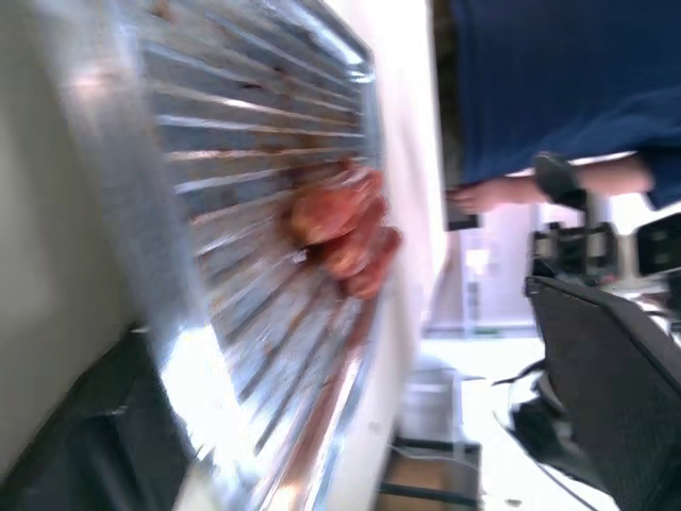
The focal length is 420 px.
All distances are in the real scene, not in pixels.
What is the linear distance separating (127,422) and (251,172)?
0.09m

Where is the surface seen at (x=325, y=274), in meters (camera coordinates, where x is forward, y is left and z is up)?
(0.177, 0.006, -0.007)

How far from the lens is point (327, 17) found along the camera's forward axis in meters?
0.19

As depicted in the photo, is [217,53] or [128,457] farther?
[217,53]

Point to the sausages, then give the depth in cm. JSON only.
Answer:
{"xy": [338, 226], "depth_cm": 16.0}

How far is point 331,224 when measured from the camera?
0.15m

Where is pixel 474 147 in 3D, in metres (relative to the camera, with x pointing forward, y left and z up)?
(0.838, -0.270, 0.223)

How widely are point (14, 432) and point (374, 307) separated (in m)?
0.18

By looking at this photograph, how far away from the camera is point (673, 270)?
27.6cm

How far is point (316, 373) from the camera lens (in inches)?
6.39

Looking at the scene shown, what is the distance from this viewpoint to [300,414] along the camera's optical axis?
14.7cm

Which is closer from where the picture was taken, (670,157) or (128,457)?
(128,457)

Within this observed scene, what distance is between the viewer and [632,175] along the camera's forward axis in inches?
32.11

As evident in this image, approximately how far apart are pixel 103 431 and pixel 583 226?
33.5 centimetres

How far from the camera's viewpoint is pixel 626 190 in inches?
32.56

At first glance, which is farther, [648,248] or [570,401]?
[648,248]

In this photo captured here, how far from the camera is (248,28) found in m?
0.13
